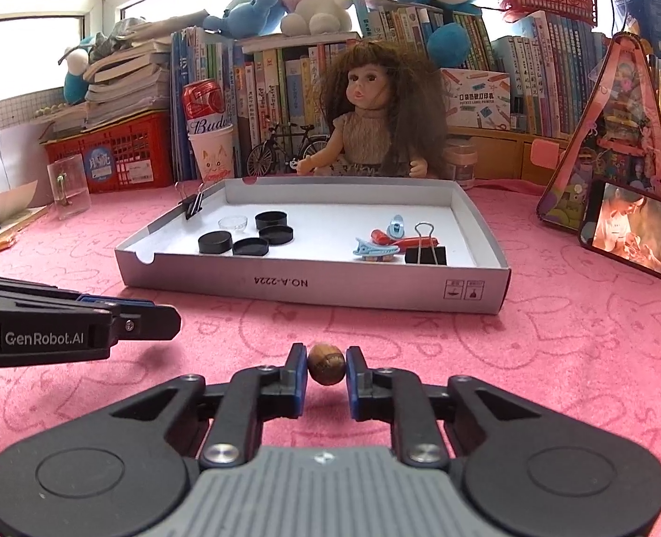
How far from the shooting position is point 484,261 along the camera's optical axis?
0.262 metres

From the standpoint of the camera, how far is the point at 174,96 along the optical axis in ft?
1.796

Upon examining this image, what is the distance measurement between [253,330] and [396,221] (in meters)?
0.185

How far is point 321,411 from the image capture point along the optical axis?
0.525ft

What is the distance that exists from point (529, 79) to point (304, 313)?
0.524 m

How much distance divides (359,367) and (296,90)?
1.884 ft

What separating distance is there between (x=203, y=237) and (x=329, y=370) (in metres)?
0.238

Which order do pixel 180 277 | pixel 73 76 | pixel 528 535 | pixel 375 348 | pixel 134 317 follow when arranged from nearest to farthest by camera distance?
pixel 528 535 → pixel 134 317 → pixel 375 348 → pixel 180 277 → pixel 73 76

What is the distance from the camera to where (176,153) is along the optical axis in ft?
1.965

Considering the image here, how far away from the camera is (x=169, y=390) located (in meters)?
0.078

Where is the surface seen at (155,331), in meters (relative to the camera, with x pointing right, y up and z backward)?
(-0.093, -0.033, -0.168)

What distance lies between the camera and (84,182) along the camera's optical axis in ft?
1.647

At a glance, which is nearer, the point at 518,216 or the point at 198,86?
the point at 518,216

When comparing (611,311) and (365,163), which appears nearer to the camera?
(611,311)

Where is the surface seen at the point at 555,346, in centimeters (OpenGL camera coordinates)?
(14.3, -4.9, -18.5)

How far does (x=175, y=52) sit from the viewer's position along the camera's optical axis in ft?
1.652

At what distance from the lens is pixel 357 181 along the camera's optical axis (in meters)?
0.417

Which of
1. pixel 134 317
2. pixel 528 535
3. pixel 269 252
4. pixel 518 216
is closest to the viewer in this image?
pixel 528 535

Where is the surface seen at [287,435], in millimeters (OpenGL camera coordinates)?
(-19, -77, -148)

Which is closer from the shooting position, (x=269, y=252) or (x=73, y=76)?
(x=269, y=252)

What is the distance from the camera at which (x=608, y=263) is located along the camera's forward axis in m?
0.275

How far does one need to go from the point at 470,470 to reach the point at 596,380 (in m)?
0.172

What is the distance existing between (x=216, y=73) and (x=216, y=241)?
41.6cm
